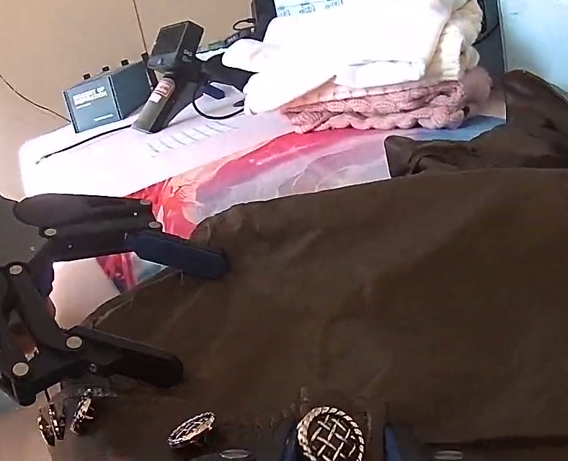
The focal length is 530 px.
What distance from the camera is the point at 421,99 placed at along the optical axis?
0.495 metres

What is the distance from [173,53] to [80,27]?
1.527 meters

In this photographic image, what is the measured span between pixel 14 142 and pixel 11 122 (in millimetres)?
86

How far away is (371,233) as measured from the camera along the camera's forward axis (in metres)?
0.242

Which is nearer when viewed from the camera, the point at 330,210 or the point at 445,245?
the point at 445,245

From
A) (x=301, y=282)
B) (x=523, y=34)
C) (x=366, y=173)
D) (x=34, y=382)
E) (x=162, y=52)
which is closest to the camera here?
(x=34, y=382)

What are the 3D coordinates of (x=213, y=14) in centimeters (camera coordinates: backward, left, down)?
(-228.3, 33.2, -98.1)

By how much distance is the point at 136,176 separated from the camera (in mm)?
613

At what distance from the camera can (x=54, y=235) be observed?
0.934 feet

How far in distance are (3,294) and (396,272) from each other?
184 millimetres

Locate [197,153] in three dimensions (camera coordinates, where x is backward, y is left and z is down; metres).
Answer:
(-0.614, 0.100, -0.089)

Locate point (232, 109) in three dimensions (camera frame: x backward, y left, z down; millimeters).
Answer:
(-802, 79, -184)

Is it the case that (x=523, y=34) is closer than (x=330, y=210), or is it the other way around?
(x=330, y=210)

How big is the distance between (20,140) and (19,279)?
6.693ft

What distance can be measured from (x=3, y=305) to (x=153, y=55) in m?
0.678

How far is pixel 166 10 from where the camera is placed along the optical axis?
7.147 feet

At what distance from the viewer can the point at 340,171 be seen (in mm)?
445

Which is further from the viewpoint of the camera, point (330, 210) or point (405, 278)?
point (330, 210)

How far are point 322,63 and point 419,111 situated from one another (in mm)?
104

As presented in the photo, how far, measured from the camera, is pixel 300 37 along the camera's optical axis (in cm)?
55.7

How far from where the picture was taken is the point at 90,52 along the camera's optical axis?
2.075 meters

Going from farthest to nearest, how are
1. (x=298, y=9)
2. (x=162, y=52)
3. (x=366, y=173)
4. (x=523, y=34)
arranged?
(x=298, y=9), (x=162, y=52), (x=523, y=34), (x=366, y=173)

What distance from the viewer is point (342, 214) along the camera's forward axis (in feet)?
0.839
